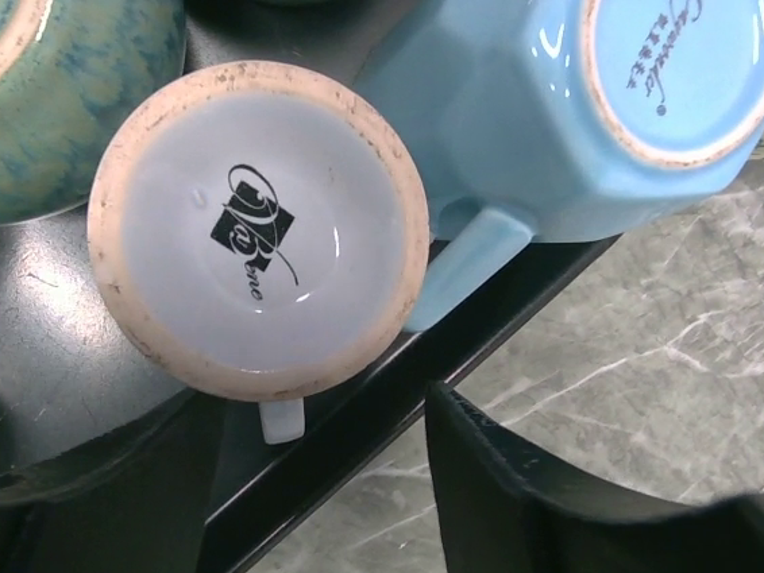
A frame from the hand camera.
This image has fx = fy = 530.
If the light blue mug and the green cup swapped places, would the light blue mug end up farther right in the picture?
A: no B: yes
A
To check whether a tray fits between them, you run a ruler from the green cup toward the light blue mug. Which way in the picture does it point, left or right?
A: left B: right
B
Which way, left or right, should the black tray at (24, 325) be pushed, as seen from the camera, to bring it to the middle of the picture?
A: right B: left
A
